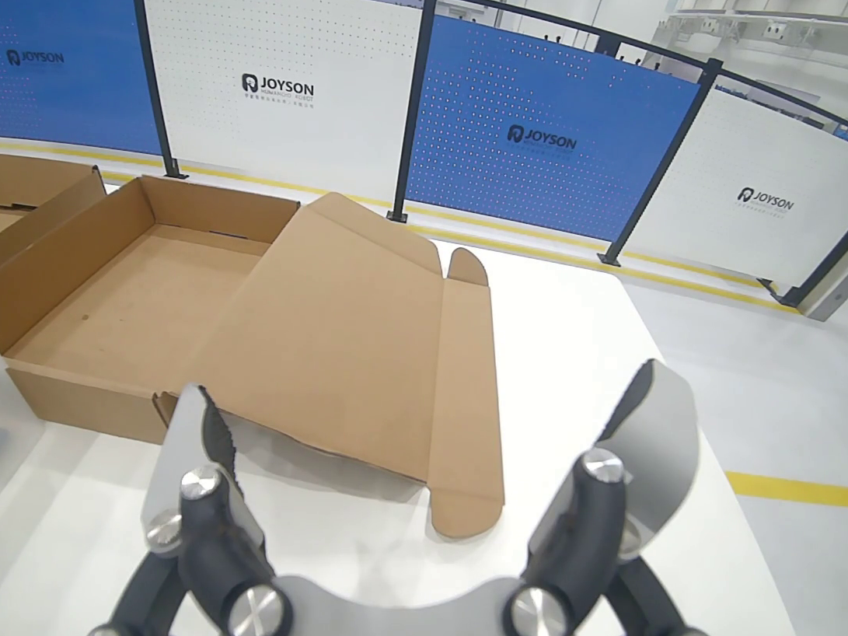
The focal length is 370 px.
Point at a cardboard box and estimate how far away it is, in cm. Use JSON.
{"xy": [324, 326], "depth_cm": 34.8}
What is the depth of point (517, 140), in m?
2.106
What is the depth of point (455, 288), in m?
0.494
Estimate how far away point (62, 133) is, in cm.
223.5
